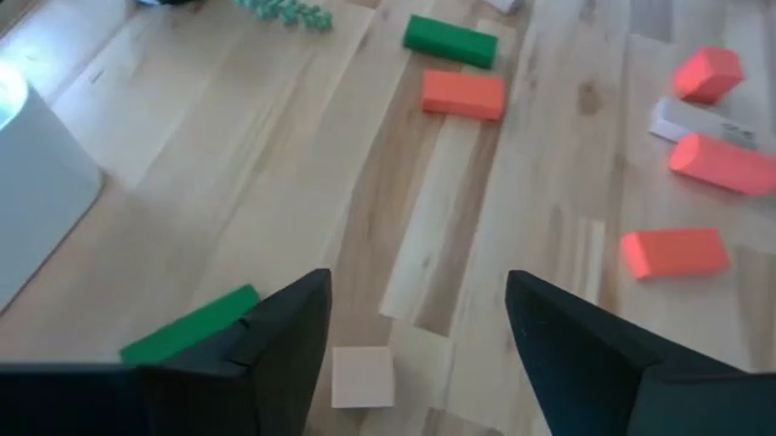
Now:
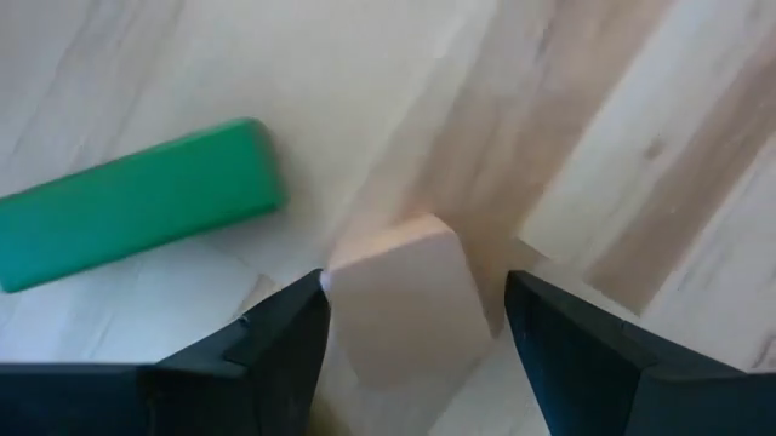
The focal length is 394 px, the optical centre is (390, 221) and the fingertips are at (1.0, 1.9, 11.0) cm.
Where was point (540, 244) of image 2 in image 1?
[390, 313]
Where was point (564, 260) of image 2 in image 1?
[403, 318]
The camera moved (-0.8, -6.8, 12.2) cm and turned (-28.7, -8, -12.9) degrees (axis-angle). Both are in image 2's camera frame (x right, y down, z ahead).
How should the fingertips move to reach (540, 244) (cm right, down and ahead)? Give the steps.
Same point in image 1: (390, 313)
Lens distortion: small
With the camera's turn undone = (390, 313) rotated by (28.7, 8, 12.9) degrees = (448, 117)
Parallax in y = 117 - 244 = -127 px
Pixels from centre = 117 - 221 = -104 px
Depth = (focal length * move down - pixels from centre * move ahead) / parallax = (394 * (-6.8) - (-104) * 12.2) / (-127) = (-2679.2 - (-1268.8)) / (-127) = -1410.4 / (-127) = 11.1 cm
Right of the camera = (x - centre x) * depth / focal length = (540 - 390) * 11.1 / 394 = 4.2 cm
Down from the camera = (y - centre y) * depth / focal length = (244 - 221) * 11.1 / 394 = 0.6 cm
Offset = (right, down, depth) - fingertips = (4.2, 0.6, 11.1) - (1.0, 1.9, 11.0) = (3.2, -1.3, 0.1) cm
If I closed now, would that point be between the fingertips? maybe
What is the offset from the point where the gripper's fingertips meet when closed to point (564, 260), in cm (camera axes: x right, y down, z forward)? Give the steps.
Same point in image 1: (403, 318)
Lens distortion: small
With the camera's turn undone = (403, 318) rotated by (28.7, 8, 12.9) degrees = (460, 125)
Parallax in y = 125 - 260 = -135 px
Pixels from centre = 125 - 221 = -96 px
Depth = (focal length * move down - pixels from centre * move ahead) / parallax = (394 * (-6.8) - (-96) * 12.2) / (-135) = (-2679.2 - (-1171.2)) / (-135) = -1508 / (-135) = 11.2 cm
Right of the camera = (x - centre x) * depth / focal length = (564 - 390) * 11.2 / 394 = 4.9 cm
Down from the camera = (y - centre y) * depth / focal length = (260 - 221) * 11.2 / 394 = 1.1 cm
Offset = (right, down, depth) - fingertips = (4.9, 1.1, 11.2) - (1.0, 1.9, 11.0) = (3.9, -0.8, 0.2) cm
If I closed now, would that point be between the fingertips? maybe
